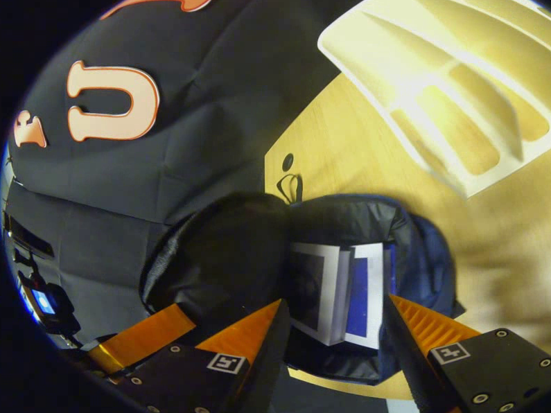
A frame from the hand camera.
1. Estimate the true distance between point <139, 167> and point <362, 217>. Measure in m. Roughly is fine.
Just about 0.65 m.
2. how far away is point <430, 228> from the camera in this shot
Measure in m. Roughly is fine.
Approximately 0.20 m.
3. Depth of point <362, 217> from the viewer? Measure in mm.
It's roughly 272 mm from the lens.
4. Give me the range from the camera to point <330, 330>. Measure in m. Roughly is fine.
About 0.26 m from the camera.
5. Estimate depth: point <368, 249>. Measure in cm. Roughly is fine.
Point <368, 249> sits about 25 cm away.
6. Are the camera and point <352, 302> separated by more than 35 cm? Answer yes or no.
No
